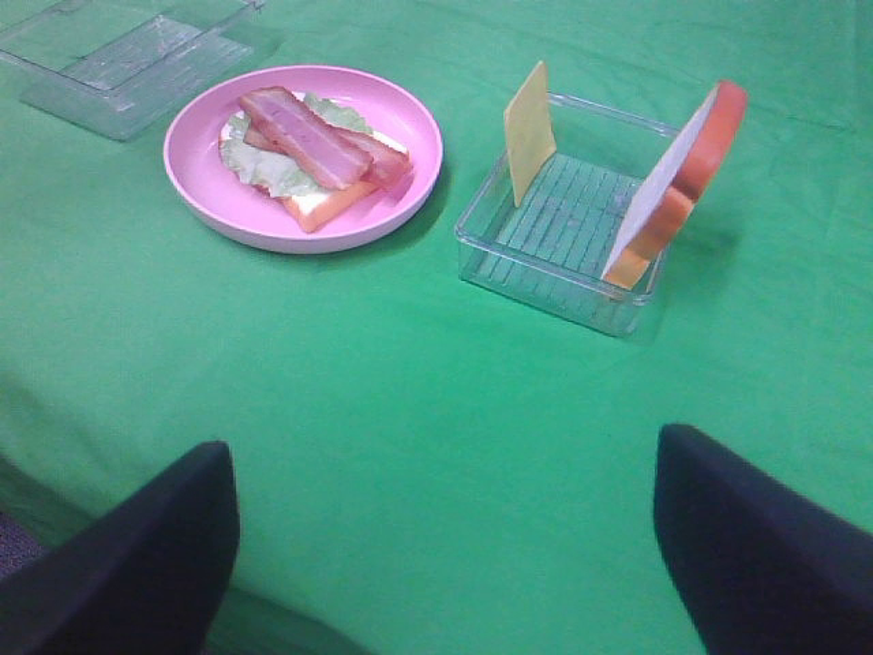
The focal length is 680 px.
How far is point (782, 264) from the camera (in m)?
0.508
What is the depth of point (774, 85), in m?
0.672
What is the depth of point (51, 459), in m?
0.373
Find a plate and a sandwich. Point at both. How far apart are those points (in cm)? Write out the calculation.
Plate: pixel (228, 205), depth ≈ 49.7 cm
Sandwich: pixel (304, 149), depth ≈ 49.6 cm
Difference across the image ≈ 6.9 cm
Depth difference = 49.7 − 49.6 = 0.1 cm
Distance = √(difference across the image² + depth difference²) = √(6.9² + 0.1²) = 6.9 cm
